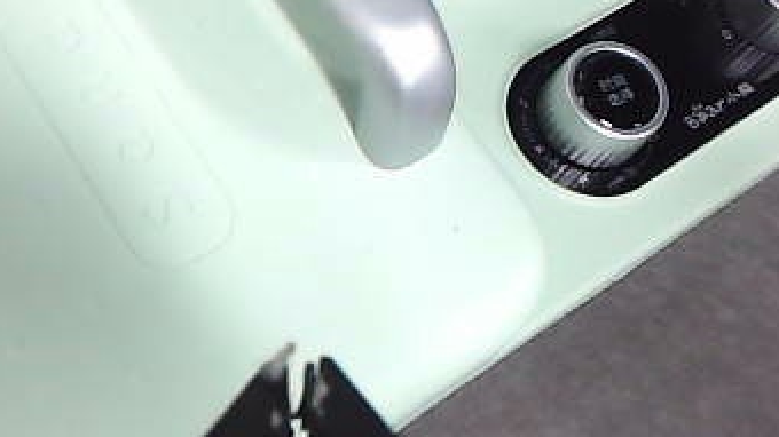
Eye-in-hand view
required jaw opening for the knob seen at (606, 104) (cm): 4
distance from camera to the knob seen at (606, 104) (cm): 30
